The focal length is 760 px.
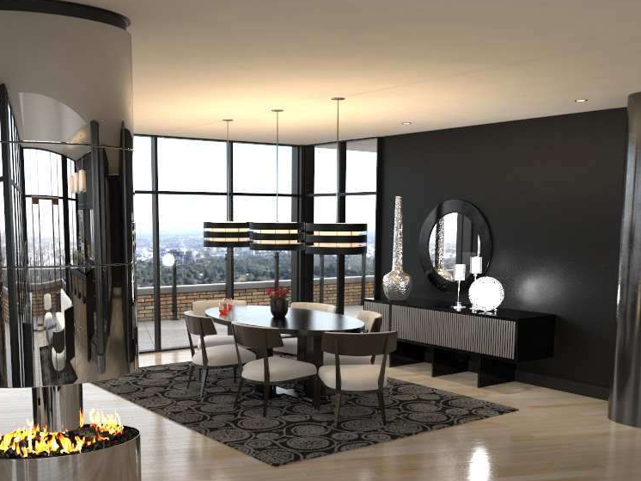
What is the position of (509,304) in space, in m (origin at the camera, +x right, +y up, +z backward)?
(2.02, -0.69, -8.21)

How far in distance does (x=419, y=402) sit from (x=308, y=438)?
160cm

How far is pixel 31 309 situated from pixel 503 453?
362cm

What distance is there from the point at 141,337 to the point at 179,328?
0.54 meters

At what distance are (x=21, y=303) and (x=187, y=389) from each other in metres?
4.01

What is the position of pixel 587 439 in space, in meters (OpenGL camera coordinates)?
(2.11, -1.57, -5.99)

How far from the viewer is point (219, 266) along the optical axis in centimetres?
1019

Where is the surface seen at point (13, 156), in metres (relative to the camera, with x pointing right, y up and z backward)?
(-1.45, 0.40, -3.57)

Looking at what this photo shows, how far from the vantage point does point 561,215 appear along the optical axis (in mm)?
7739

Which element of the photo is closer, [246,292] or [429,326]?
[429,326]

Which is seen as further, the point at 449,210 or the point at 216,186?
the point at 216,186

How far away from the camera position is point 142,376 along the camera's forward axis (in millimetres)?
8033

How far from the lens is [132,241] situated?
13.2ft

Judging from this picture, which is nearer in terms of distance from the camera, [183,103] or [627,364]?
[627,364]

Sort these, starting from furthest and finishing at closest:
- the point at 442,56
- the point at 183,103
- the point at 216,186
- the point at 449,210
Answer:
the point at 216,186
the point at 449,210
the point at 183,103
the point at 442,56

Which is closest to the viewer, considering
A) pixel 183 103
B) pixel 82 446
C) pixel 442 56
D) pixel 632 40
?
pixel 82 446

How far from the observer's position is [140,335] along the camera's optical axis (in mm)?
9498

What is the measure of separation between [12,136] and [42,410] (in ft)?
4.57

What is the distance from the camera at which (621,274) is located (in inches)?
257

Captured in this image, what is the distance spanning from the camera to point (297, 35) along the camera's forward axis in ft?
14.4

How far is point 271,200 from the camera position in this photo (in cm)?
1067

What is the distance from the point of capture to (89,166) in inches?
147

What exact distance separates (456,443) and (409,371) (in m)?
2.78
